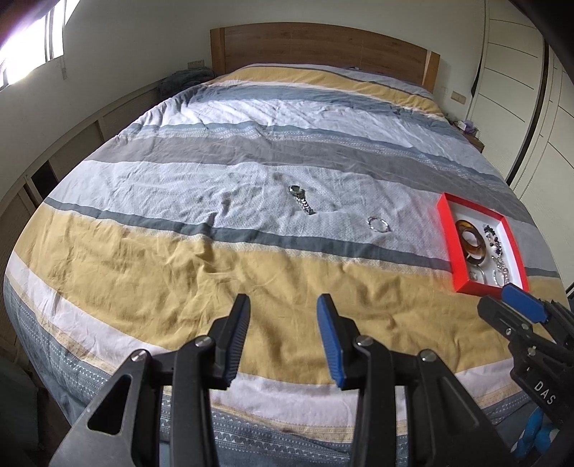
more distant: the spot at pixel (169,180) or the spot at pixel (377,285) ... the spot at pixel (169,180)
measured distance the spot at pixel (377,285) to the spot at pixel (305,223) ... 138mm
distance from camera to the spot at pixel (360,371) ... 68mm
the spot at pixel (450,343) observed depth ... 206mm
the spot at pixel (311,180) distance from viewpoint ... 401mm
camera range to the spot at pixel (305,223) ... 330mm
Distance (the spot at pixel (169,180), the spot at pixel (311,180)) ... 287mm
